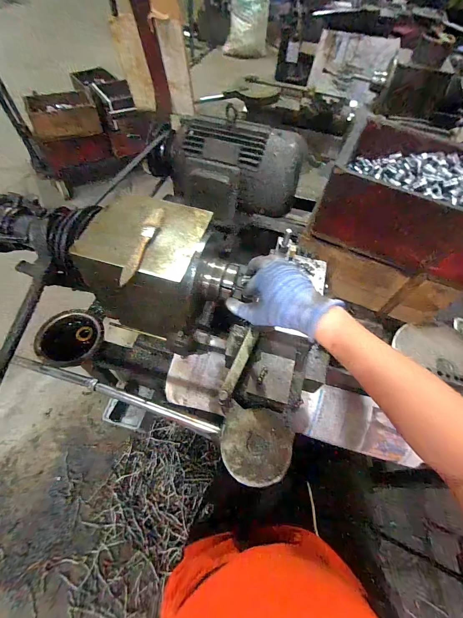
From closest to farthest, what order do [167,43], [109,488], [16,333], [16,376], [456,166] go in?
[16,333] → [456,166] → [167,43] → [109,488] → [16,376]

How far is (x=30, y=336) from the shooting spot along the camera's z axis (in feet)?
1.849

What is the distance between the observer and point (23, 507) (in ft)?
3.370

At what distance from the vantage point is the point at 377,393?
0.295 m

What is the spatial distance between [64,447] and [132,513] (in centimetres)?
38.7

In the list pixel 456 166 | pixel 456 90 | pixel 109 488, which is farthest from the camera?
pixel 109 488

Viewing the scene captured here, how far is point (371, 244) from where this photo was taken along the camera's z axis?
0.622m

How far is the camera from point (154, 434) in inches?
45.26

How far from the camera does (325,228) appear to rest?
2.118ft

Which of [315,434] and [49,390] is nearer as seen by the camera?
[315,434]

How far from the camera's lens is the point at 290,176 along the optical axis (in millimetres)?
629

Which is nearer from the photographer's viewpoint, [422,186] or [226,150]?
[422,186]

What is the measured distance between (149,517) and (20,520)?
466 mm

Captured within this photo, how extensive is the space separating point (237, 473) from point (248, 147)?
24.85 inches

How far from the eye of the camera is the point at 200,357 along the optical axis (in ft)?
1.970

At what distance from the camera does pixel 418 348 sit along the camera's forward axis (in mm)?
528

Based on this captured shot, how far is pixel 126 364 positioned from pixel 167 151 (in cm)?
54.3

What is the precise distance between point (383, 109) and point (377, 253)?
2.563 ft

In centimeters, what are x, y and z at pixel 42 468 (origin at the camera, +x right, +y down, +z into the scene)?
(-74.5, 63.0, 110.1)

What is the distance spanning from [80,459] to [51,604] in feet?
1.351

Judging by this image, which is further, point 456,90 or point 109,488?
point 109,488

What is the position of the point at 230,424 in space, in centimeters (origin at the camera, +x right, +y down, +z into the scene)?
(-0.2, 16.9, 41.0)

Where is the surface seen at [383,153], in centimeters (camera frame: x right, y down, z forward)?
(35.1, -35.7, 64.2)
